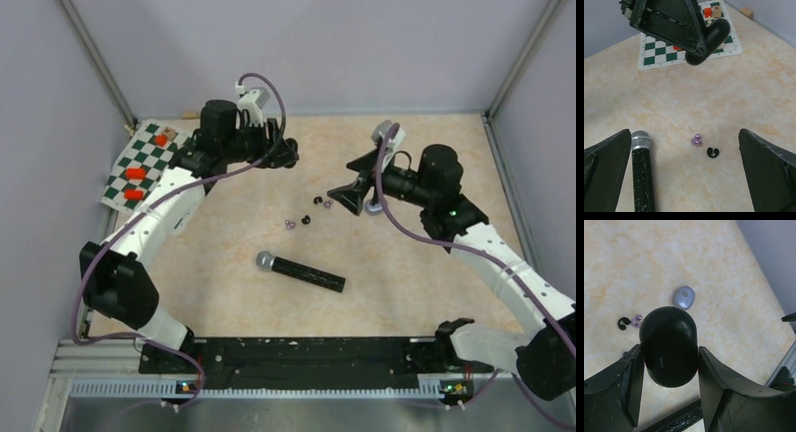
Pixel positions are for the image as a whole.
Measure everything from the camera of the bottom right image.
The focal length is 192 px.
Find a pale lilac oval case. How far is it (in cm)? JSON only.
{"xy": [683, 297], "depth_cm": 45.1}
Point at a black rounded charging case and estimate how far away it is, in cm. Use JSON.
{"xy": [668, 346], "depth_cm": 12.3}
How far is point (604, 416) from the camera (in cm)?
6.1
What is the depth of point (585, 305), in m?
0.367
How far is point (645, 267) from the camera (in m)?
0.446
